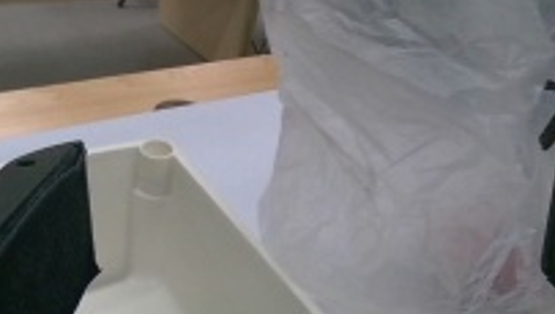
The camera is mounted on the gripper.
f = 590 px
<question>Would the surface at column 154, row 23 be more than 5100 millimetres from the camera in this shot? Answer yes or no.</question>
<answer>No</answer>
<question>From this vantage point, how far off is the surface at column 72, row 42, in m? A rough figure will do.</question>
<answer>Around 2.14 metres</answer>
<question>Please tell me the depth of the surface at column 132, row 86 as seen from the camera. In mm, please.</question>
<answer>Around 561 millimetres</answer>
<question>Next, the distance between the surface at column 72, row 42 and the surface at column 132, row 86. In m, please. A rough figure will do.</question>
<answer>Around 1.73 metres</answer>
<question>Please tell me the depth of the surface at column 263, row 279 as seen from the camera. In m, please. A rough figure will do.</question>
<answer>Around 0.25 metres</answer>
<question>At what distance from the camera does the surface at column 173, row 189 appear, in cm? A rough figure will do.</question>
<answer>Around 30 centimetres</answer>
